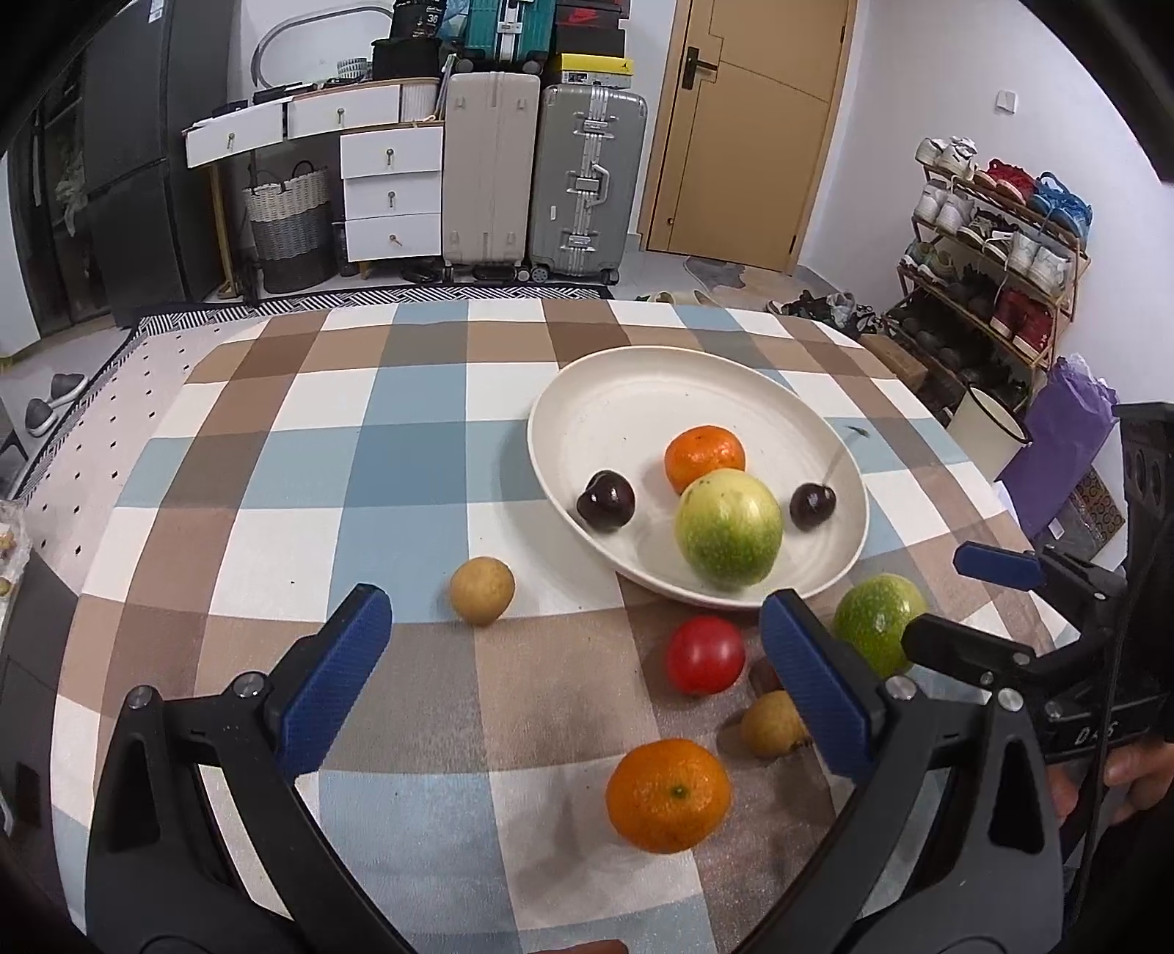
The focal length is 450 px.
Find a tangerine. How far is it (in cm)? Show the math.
Position in the image: (705, 457)
Opposite edges: (664, 468), (739, 441)
Size in pixels = √((739 − 664)² + (468 − 441)²) = 80 px
Actual size ≈ 4.7 cm
Depth = focal length × actual size ÷ size in pixels = 450 × 4.7 ÷ 80 = 26.4 cm
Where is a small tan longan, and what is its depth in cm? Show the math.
Position in the image: (483, 589)
Opposite edges: (454, 573), (507, 608)
Size in pixels = √((507 − 454)² + (608 − 573)²) = 64 px
Actual size ≈ 2.8 cm
Depth = focal length × actual size ÷ size in pixels = 450 × 2.8 ÷ 64 = 19.7 cm
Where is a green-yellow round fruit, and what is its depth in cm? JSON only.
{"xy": [728, 530], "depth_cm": 19.4}
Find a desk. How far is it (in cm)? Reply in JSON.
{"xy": [412, 456], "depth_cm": 27.3}
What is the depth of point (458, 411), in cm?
31.0
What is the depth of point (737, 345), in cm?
43.8
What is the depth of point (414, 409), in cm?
30.7
